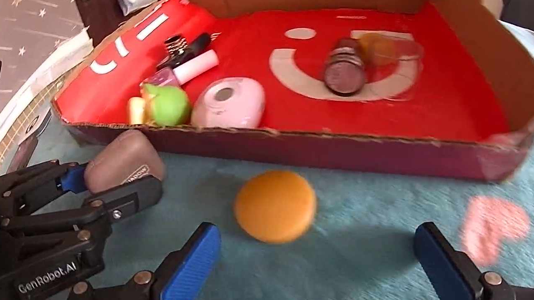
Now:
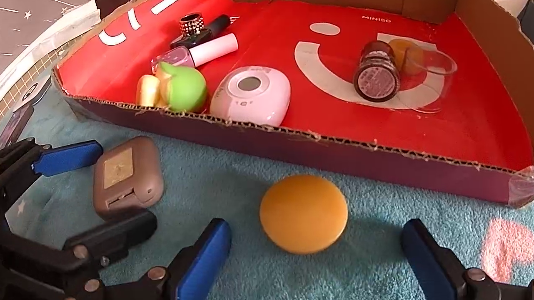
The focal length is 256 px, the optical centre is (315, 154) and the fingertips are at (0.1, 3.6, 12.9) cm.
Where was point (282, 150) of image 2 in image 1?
[252, 150]
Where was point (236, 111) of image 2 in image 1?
[213, 121]
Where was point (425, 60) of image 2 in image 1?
[396, 50]
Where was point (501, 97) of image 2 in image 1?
[473, 75]
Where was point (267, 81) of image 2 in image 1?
[240, 90]
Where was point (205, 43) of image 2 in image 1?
[187, 62]
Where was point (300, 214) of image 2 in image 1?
[271, 206]
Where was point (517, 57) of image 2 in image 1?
[485, 33]
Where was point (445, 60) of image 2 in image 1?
[416, 47]
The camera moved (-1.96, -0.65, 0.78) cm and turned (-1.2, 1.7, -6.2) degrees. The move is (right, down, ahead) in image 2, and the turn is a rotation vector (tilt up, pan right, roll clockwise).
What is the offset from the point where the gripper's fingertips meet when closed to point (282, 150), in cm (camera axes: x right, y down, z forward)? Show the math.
Same point in image 1: (252, 150)
Lens distortion: small
Corrected for the turn = (252, 150) rotated by (1.2, -1.7, 6.2) degrees = (245, 137)
Disparity in x = 245 - 282 = -37 px
Pixels from centre = 245 - 315 = -70 px
Depth = (focal length × move right - pixels from centre × move ahead) / disparity = (256 × (-1.96) - (-70) × 0.78) / (-37) = (-501.76 - (-54.6)) / (-37) = -447.16 / (-37) = 12.1 cm
Right of the camera = (x - centre x) × depth / focal length = (282 - 315) × 12.1 / 256 = -1.6 cm
Down from the camera = (y - centre y) × depth / focal length = (150 - 154) × 12.1 / 256 = -0.2 cm
Offset = (right, down, depth) - fingertips = (-1.6, -0.2, 12.1) - (0.1, 3.6, 12.9) = (-1.7, -3.8, -0.8) cm
Would closing now pinch that exact spot? no
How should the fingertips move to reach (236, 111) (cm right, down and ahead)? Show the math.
Same point in image 1: (213, 121)
Lens distortion: too large to triangulate
Estimated depth ≈ 13.2 cm
Right of the camera ≈ -4.3 cm
Down from the camera ≈ -2.3 cm
Offset = (right, down, depth) - fingertips = (-4.3, -2.3, 13.2) - (0.1, 3.6, 12.9) = (-4.4, -5.9, 0.3) cm
Would closing now pinch that exact spot? no
